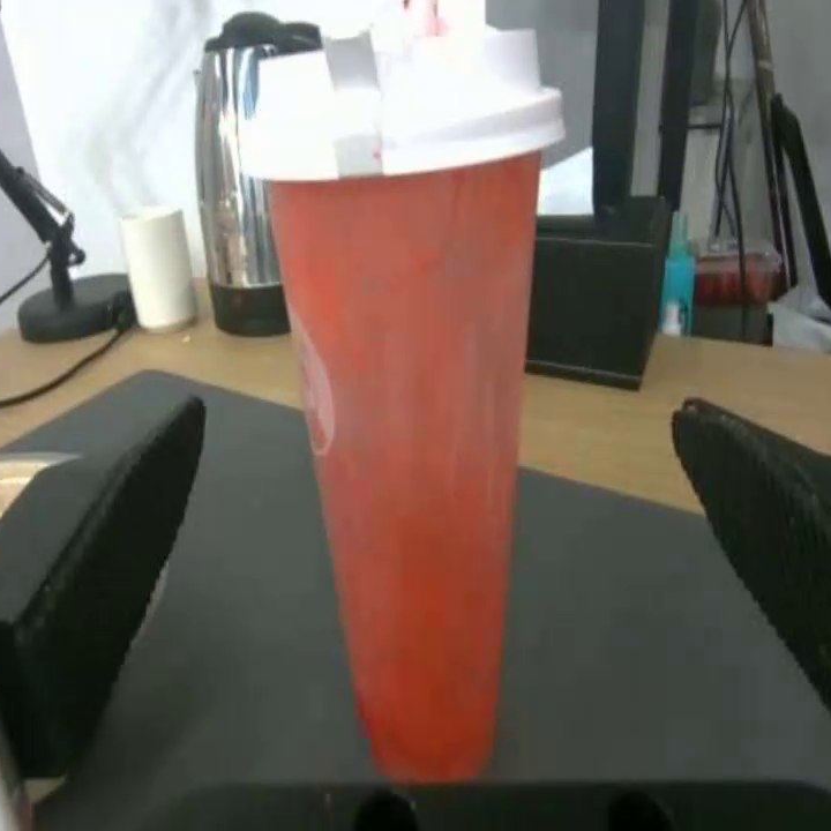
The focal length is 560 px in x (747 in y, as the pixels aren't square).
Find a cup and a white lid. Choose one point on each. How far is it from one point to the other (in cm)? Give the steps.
Cup: pixel (407, 257), depth ≈ 13.0 cm
White lid: pixel (461, 99), depth ≈ 11.9 cm
Gap in the image plane ≈ 2.5 cm
Depth gap = 13.0 − 11.9 = 1.1 cm
Distance = √(gap in the image plane² + depth gap²) = √(2.5² + 1.1²) = 2.7 cm
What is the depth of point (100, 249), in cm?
97.8
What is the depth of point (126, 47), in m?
0.79
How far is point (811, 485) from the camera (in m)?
0.09
